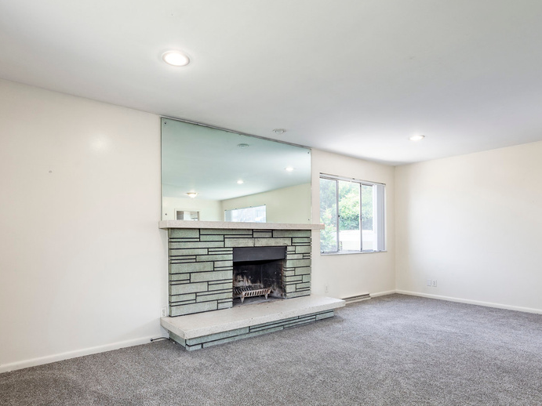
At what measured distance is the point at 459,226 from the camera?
543 centimetres

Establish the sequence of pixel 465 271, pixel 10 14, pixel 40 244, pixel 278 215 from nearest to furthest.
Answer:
pixel 10 14 → pixel 40 244 → pixel 278 215 → pixel 465 271

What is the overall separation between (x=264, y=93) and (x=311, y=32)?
957mm

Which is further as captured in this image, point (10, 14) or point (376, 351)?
point (376, 351)

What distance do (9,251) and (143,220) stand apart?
3.75 feet

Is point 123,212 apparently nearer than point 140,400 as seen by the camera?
No

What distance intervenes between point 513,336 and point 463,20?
10.6ft

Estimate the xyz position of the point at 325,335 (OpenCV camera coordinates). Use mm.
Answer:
(574, 1431, 3541)

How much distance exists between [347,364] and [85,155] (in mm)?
2969

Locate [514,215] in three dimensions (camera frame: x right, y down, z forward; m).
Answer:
(3.40, 0.19, 4.88)

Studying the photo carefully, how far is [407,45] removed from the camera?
93.0 inches

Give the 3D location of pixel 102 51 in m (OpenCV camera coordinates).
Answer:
(-1.17, -1.03, 2.33)

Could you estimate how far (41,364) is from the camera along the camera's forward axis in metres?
2.64

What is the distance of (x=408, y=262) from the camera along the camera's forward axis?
6.07 m

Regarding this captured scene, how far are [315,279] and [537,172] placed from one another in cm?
332

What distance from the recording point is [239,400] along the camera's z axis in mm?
2106

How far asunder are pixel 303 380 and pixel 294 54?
2366mm

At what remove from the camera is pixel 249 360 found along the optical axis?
2.81m

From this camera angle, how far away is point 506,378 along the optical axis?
8.29 ft

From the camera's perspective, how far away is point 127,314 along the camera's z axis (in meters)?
3.15

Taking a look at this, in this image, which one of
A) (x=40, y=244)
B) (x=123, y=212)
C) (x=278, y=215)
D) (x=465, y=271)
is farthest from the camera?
(x=465, y=271)

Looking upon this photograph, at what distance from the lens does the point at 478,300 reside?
5.15 m
